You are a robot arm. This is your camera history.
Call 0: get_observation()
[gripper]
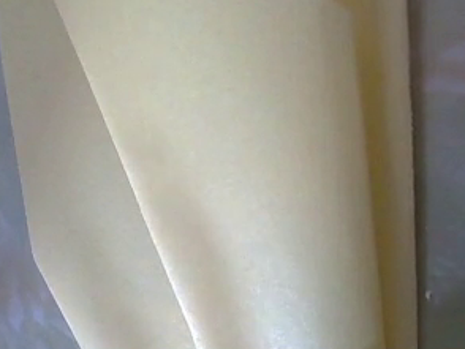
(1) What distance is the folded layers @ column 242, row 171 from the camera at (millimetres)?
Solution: about 81 mm
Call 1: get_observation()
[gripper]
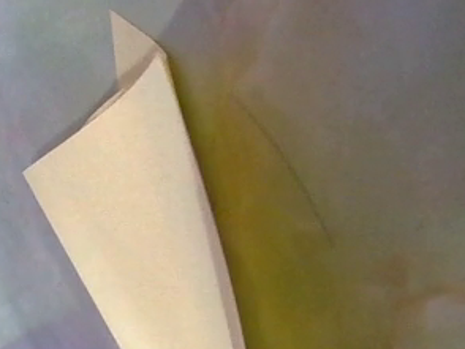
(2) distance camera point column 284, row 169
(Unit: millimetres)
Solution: about 73 mm
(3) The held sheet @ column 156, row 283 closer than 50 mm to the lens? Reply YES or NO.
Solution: NO
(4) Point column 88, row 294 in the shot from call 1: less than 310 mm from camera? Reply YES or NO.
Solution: YES
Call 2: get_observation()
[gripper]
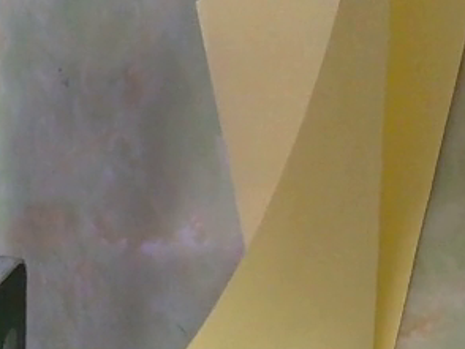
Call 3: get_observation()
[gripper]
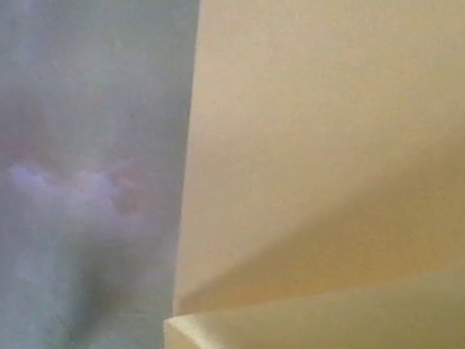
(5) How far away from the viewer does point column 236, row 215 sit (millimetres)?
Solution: about 91 mm
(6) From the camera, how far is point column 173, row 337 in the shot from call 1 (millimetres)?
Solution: about 121 mm
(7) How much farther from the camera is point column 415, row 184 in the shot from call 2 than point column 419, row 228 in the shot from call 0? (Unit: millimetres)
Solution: 69 mm
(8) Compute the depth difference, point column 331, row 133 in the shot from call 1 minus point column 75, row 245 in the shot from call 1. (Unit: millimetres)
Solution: about -82 mm
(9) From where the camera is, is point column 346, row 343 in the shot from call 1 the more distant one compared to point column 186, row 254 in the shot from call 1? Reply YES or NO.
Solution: NO
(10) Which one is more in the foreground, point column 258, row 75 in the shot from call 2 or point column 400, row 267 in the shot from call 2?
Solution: point column 400, row 267 in the shot from call 2
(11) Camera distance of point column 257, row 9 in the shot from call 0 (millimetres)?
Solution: about 74 mm
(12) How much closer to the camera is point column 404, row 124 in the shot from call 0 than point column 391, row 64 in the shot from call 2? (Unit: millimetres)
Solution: 69 mm
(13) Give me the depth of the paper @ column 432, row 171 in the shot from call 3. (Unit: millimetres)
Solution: about 70 mm
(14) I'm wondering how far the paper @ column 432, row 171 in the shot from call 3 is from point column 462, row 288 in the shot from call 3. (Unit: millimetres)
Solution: about 14 mm
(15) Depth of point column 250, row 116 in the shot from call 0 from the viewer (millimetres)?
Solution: about 78 mm
